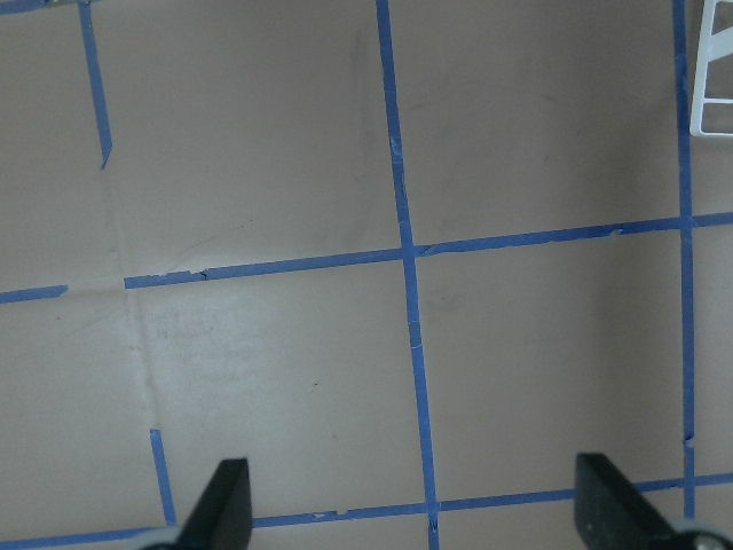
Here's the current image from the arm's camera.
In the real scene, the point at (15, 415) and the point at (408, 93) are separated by 46 cm, point to point.
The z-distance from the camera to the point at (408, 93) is 44 cm.
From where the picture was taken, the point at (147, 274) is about 47 cm away.
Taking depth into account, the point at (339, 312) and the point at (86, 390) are 24 cm apart.
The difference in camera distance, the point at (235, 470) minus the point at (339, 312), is -33 cm.
